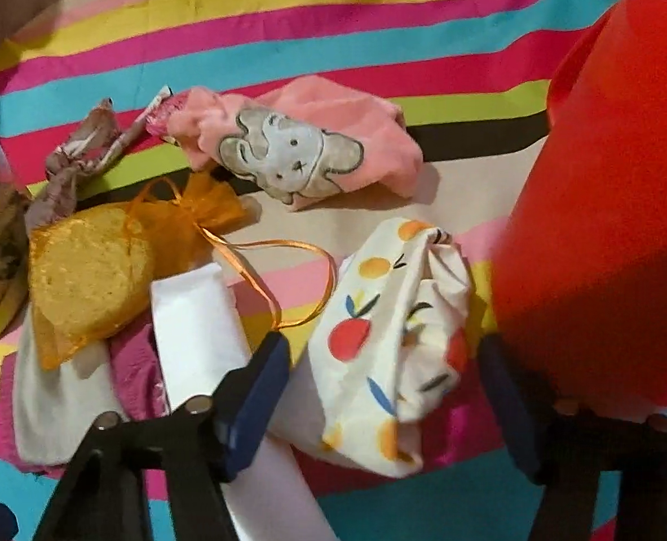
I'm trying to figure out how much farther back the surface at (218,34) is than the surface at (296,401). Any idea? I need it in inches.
7.5 in
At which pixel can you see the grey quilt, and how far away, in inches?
not in frame
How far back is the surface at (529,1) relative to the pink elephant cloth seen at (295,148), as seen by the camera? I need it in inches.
4.1 in
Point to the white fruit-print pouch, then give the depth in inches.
(397,339), 4.2 in
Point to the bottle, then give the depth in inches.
no bottle visible
